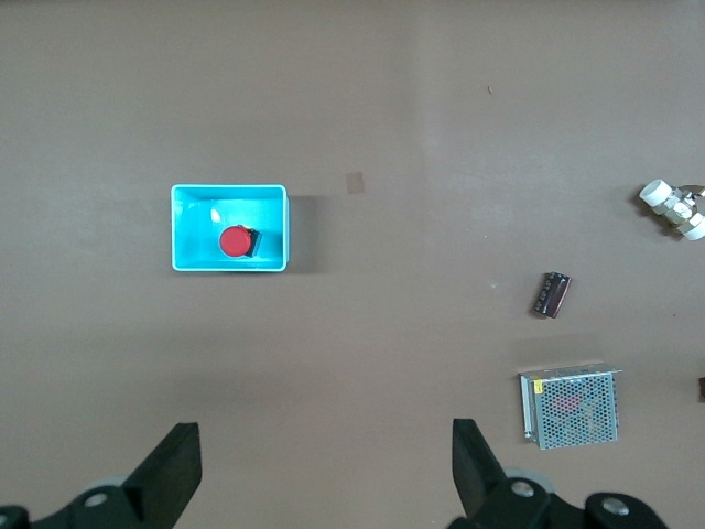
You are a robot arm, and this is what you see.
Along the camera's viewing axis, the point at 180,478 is 13.2 centimetres out.
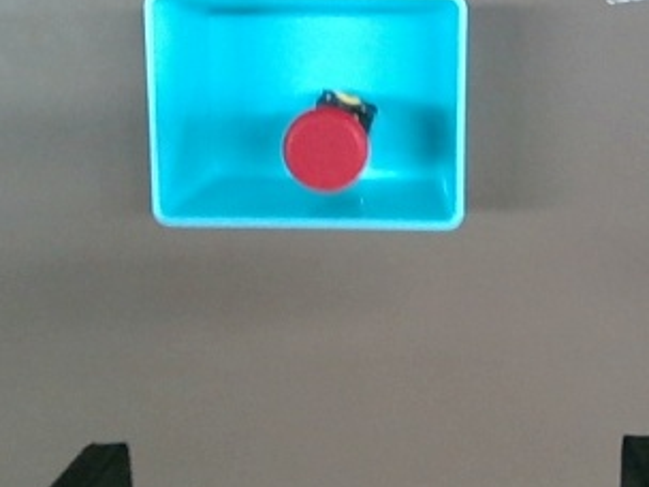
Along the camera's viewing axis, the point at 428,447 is 50.0 centimetres out.
